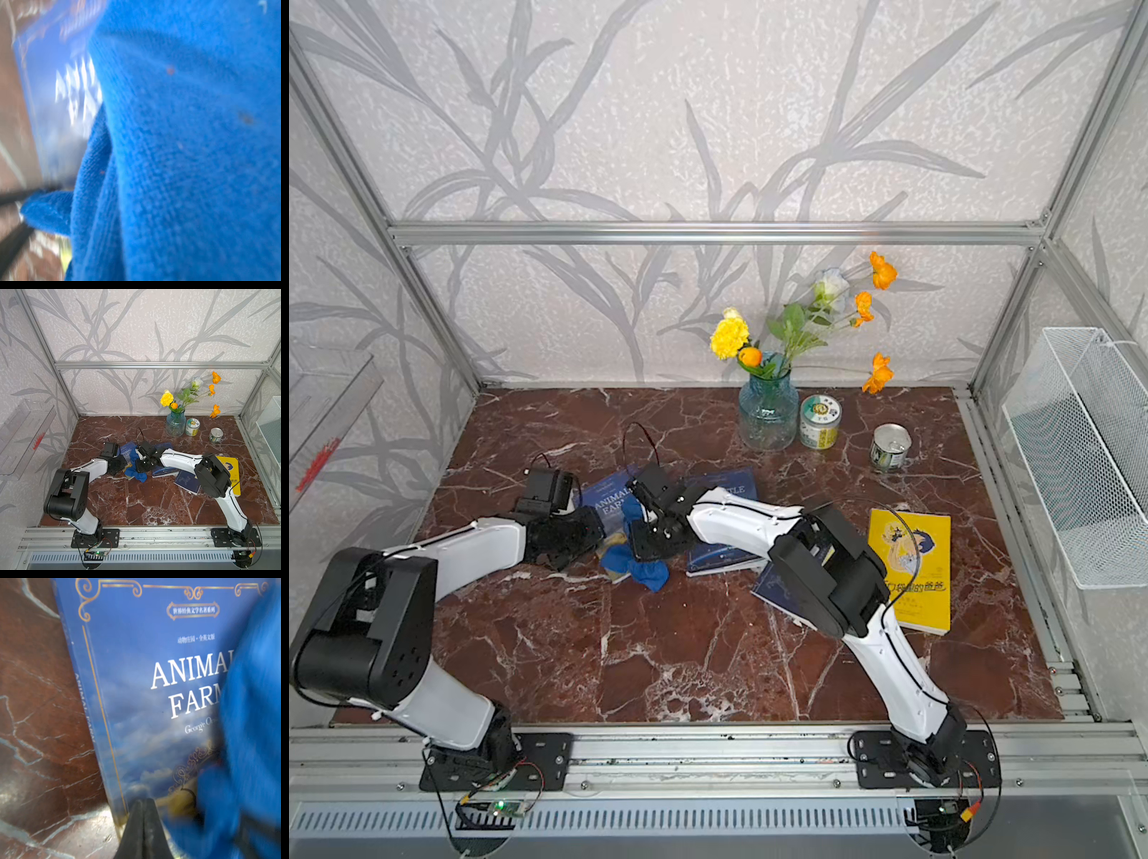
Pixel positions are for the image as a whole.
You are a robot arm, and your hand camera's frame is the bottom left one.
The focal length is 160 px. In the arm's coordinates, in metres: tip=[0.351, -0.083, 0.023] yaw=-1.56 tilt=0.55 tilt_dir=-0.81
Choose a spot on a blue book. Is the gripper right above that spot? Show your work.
Blue book: pixel (150, 675)
Where the gripper would land: (139, 799)
Offset right in the image ≈ 0.008 m
Offset up in the image ≈ 0.074 m
Image right, in the arm's axes = (cos(yaw), sin(yaw)) = (cos(-1.56), sin(-1.56)) = (0.011, -1.000)
Image up, in the arm's axes = (-sin(yaw), cos(yaw)) = (1.000, 0.011)
Move = offset right × image right + offset up × image up = 0.008 × (0.011, -1.000) + 0.074 × (1.000, 0.011) = (0.074, -0.007) m
Goal = tip + move = (0.351, -0.083) + (0.074, -0.007) = (0.425, -0.090) m
Length of the move = √(0.074² + (-0.007)²) = 0.074 m
Lined up (within 0.02 m)? 0.074 ≥ 0.02, so no
